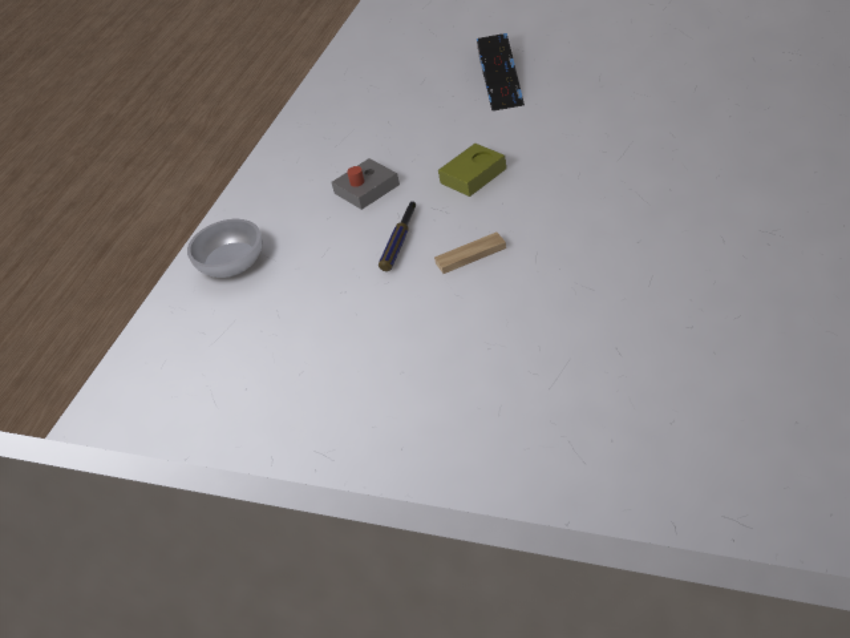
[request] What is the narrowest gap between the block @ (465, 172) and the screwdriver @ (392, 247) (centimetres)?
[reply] 5.4
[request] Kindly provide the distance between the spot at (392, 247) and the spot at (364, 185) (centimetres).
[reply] 13.3
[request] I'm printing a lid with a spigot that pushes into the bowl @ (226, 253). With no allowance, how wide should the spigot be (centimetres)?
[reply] 8.1
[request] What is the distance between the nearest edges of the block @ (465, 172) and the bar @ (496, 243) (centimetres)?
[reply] 9.1
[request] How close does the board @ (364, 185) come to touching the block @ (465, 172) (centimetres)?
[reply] 5.2
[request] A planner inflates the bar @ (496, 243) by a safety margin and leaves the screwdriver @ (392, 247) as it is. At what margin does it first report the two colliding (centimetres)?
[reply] 4.5
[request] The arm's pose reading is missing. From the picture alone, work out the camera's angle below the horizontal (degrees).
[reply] 43
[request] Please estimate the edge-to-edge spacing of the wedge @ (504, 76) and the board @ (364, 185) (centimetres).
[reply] 18.7
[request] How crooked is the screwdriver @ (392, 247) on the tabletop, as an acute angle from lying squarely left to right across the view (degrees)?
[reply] 74
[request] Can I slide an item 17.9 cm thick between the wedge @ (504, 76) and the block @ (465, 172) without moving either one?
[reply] no
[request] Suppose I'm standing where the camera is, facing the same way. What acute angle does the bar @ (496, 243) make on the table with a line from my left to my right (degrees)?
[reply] 23
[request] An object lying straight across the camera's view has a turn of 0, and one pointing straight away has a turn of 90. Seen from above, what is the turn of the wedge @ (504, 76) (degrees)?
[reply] 86
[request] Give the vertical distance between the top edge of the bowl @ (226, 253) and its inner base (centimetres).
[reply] 2.5
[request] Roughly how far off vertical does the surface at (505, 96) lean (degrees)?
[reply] 80
